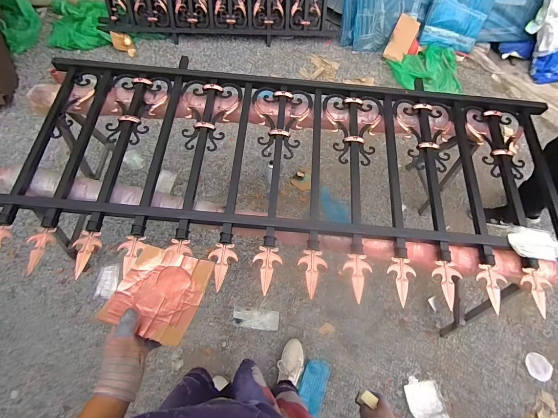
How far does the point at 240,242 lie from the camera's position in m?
1.480

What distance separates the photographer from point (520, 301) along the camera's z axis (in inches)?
57.98

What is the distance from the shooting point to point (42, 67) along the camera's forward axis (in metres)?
1.814

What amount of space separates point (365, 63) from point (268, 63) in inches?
26.66

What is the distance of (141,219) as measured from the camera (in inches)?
33.96

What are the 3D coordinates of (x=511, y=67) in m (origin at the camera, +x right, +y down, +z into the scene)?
(1.703, -1.037, 2.148)

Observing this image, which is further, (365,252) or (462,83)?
(462,83)

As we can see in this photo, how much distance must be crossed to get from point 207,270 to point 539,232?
1.000 meters

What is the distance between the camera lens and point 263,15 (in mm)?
2021

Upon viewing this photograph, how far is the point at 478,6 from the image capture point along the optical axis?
2003 mm

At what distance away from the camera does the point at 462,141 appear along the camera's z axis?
43.23 inches

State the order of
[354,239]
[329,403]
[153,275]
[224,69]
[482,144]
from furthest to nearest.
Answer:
[224,69] > [329,403] > [482,144] > [354,239] > [153,275]

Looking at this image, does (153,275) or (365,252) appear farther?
(365,252)

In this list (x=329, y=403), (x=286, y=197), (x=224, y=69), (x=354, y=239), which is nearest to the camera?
(x=354, y=239)

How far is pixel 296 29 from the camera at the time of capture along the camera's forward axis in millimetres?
2078

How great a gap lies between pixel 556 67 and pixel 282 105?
2209 mm

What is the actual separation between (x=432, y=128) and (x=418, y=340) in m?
0.951

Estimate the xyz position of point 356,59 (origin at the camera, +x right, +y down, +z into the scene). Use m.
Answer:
(0.553, -1.063, 2.081)

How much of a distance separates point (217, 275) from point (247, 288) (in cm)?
58.3

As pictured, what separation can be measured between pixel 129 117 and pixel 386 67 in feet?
5.747

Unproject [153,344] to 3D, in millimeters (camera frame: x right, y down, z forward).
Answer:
(-216, 233, 506)

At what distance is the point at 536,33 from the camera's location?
202.5 centimetres
